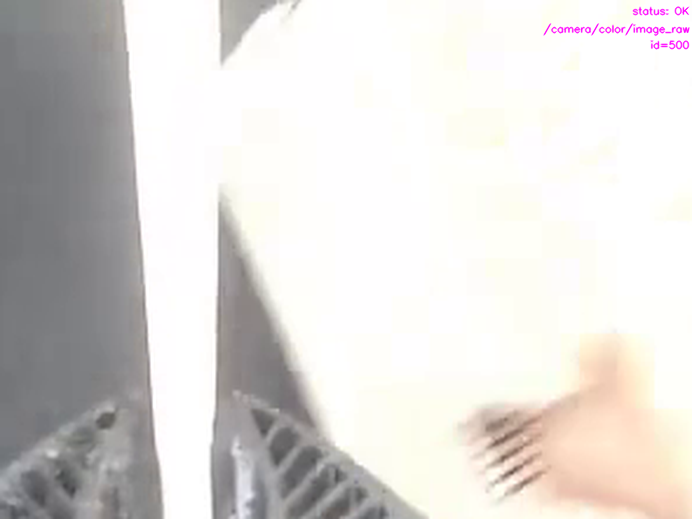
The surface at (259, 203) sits 0.271 metres from the camera.
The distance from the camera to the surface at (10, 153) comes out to 0.251 metres.
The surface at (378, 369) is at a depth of 0.270 metres.
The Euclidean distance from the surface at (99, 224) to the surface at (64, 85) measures 0.035 metres.
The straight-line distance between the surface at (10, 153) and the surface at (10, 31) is 0.030 metres.
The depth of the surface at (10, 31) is 0.254 metres.
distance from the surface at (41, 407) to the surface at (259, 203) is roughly 0.074 metres
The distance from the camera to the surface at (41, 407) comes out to 0.248 metres.
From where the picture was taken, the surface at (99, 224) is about 0.258 metres away.
